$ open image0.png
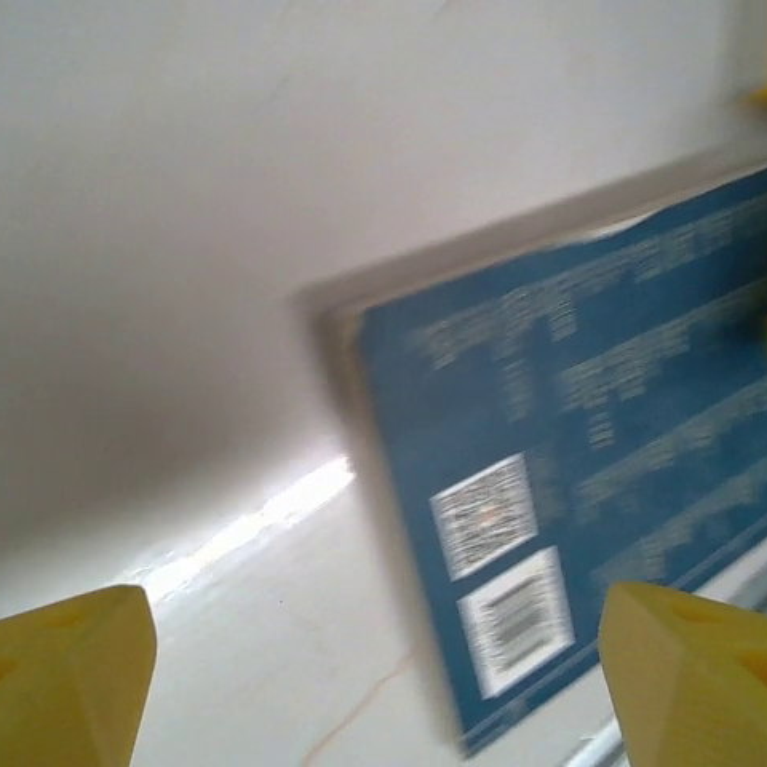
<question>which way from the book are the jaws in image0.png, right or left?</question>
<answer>left</answer>
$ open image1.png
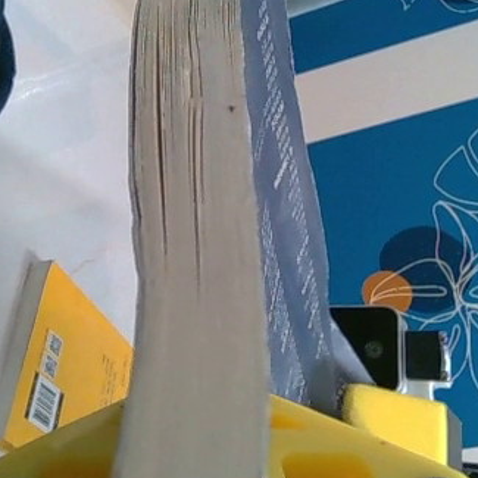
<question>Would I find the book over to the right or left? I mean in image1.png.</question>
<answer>left</answer>
